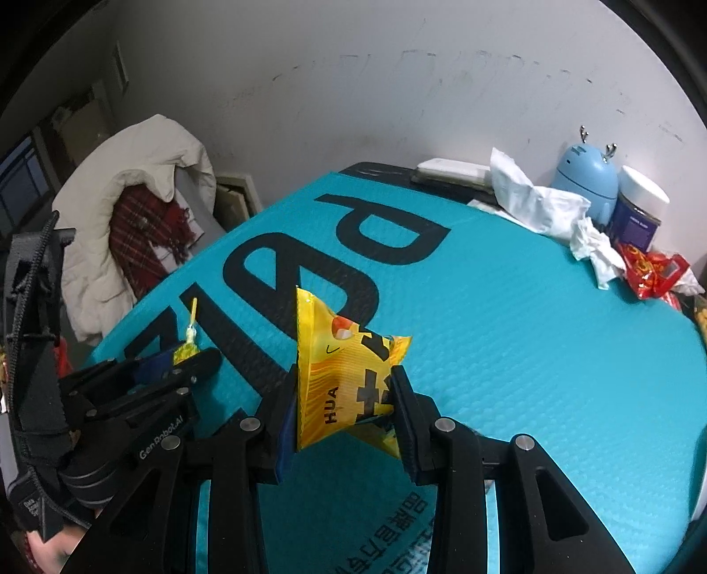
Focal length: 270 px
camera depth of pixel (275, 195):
27.9 inches
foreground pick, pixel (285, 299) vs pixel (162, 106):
pixel (285, 299)
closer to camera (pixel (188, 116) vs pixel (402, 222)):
pixel (402, 222)
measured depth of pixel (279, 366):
6.9 inches
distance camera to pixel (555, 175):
8.8 inches
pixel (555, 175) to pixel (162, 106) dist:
55.7 inches
